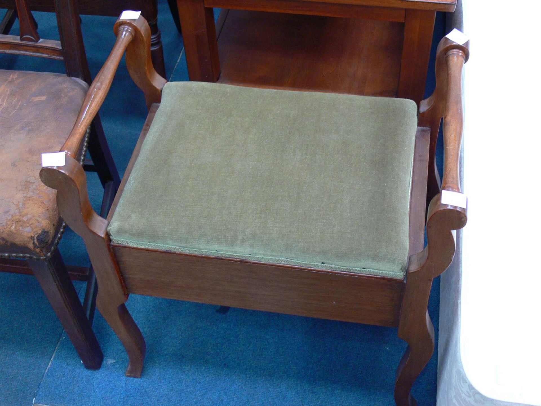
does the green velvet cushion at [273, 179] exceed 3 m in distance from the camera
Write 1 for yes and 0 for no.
0
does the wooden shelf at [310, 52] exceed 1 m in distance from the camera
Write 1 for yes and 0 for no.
1
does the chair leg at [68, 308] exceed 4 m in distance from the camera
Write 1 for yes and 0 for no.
0
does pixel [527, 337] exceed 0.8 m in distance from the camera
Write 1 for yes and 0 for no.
1
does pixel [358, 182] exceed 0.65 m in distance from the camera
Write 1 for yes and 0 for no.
1
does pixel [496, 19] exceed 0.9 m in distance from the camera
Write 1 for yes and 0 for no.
1
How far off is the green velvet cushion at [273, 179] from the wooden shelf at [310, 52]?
0.64 m
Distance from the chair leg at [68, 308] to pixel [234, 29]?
0.85 m
